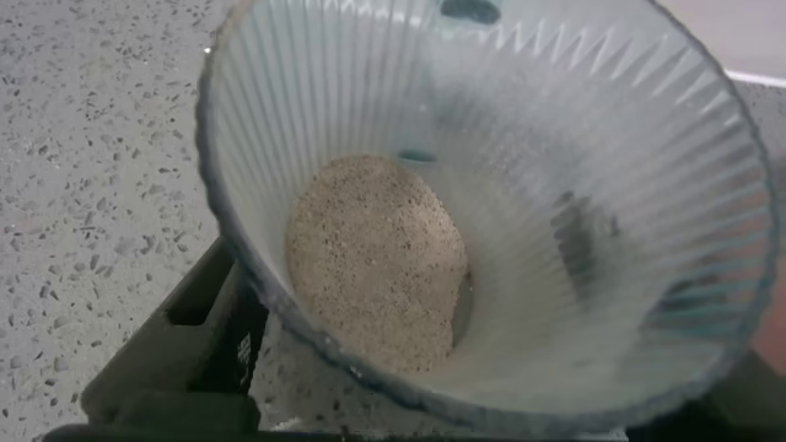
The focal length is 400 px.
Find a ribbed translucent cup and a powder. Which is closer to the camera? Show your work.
Ribbed translucent cup: pixel (555, 106), depth ≈ 12.5 cm
Powder: pixel (375, 244), depth ≈ 15.2 cm
Depths: 12.5 < 15.2
Answer: ribbed translucent cup
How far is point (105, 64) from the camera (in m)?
0.172
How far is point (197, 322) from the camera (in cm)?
7.8
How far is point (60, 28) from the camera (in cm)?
17.5
